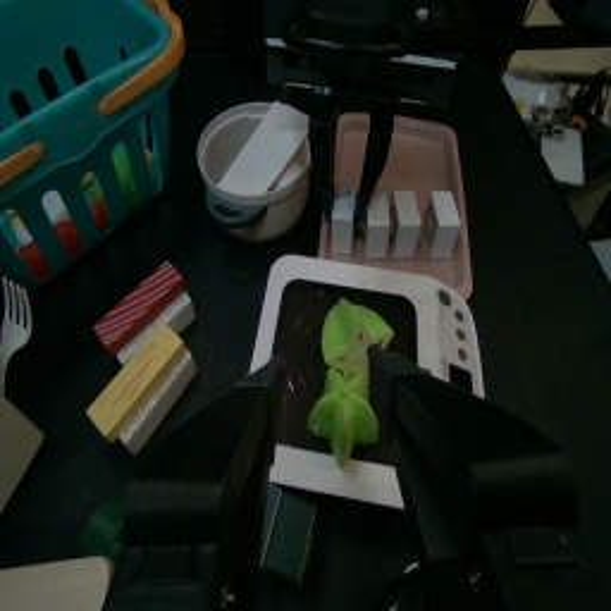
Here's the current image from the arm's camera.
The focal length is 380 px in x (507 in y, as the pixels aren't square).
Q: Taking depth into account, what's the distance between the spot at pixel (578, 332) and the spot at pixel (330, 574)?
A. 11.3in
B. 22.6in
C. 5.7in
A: A
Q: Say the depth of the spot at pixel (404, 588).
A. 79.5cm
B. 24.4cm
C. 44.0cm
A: B
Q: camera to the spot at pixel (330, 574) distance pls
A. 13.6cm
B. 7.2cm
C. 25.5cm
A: C
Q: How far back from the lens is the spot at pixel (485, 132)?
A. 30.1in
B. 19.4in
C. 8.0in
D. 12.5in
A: B
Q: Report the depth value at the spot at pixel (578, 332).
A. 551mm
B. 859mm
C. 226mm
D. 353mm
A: D
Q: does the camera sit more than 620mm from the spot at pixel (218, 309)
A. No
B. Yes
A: A
